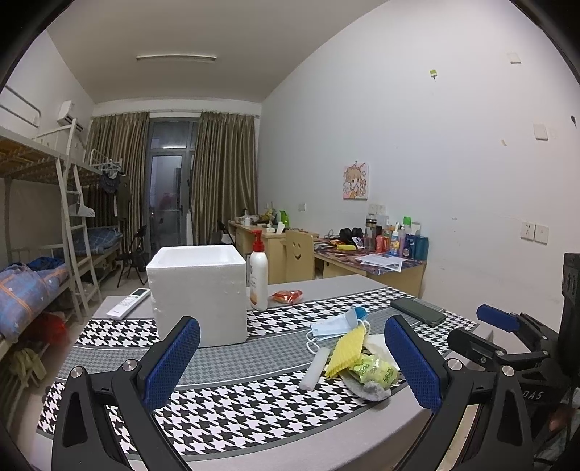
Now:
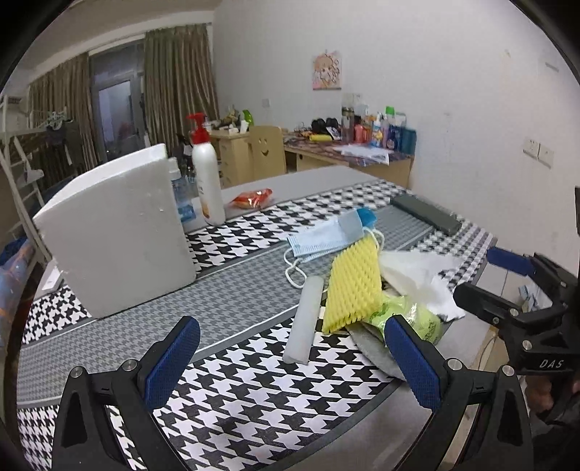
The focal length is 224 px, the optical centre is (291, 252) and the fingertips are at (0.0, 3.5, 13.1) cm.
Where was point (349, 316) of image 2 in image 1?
[341, 365]
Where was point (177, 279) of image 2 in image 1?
[234, 336]
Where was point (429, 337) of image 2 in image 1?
[388, 377]
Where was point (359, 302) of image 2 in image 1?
[348, 357]
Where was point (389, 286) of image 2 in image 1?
[367, 351]
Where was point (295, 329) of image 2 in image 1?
[308, 374]
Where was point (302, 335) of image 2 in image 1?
[312, 377]
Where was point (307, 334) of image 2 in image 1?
[315, 377]
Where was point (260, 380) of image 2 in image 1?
[284, 396]
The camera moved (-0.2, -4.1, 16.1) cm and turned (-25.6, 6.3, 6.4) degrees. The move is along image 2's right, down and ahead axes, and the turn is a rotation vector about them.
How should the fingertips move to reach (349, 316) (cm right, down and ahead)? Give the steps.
Same point in image 1: (341, 365)
Lens distortion: too large to triangulate
Depth ~ 18.8 cm
Right of the camera ~ 5.1 cm
Down from the camera ~ 5.7 cm
Offset = (right, down, depth) - fingertips = (5.1, 5.7, 18.8) - (0.0, 3.5, 13.1) = (5.1, 2.2, 5.7) cm
Would closing now pinch that exact spot? no
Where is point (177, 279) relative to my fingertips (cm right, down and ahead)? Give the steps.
Same point in image 1: (234, 336)
Lens distortion: too large to triangulate
Depth ~ 24.4 cm
Right of the camera ~ -13.9 cm
Down from the camera ~ 3.3 cm
Offset = (right, down, depth) - fingertips = (-13.9, 3.3, 24.4) - (0.0, 3.5, 13.1) = (-13.9, -0.2, 11.3) cm
Would closing now pinch that exact spot? no
